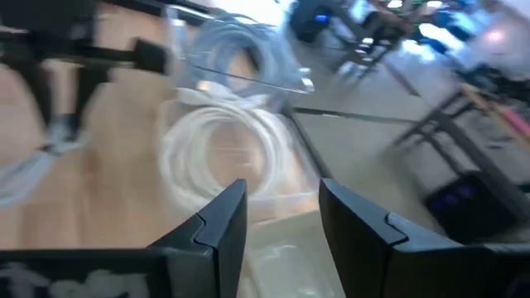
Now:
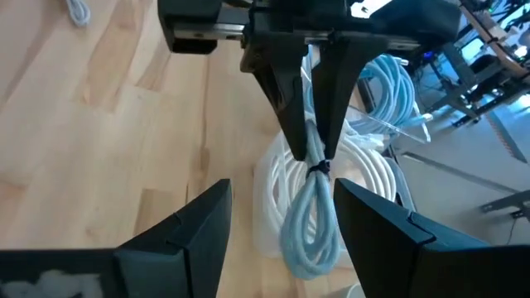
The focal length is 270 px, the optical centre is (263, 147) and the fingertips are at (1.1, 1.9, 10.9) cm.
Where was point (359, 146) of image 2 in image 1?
[242, 108]
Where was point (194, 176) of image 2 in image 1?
[84, 179]
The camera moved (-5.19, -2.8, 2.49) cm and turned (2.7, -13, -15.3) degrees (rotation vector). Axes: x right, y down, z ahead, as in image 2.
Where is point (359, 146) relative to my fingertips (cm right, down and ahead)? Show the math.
In image 1: (242, 108)
Lens distortion: small
With the camera's turn undone = (242, 108) rotated by (-2.7, 13, 15.3) degrees = (312, 124)
Parallax in x = 312 - 359 = -47 px
Pixels from centre = 312 - 263 = 49 px
Depth = (focal length * move right - pixels from centre * move ahead) / parallax = (270 * (-5.19) - 49 * 2.49) / (-47) = (-1401.3 - 122.01) / (-47) = -1523.31 / (-47) = 32.4 cm
Right of the camera = (x - centre x) * depth / focal length = (359 - 263) * 32.4 / 270 = 11.5 cm
Down from the camera = (y - centre y) * depth / focal length = (146 - 147) * 32.4 / 270 = -0.1 cm
Offset = (right, down, depth) - fingertips = (11.5, -0.1, 32.4) - (1.1, 1.9, 10.9) = (10.4, -2.0, 21.5) cm
Is that point where the fingertips would close? no
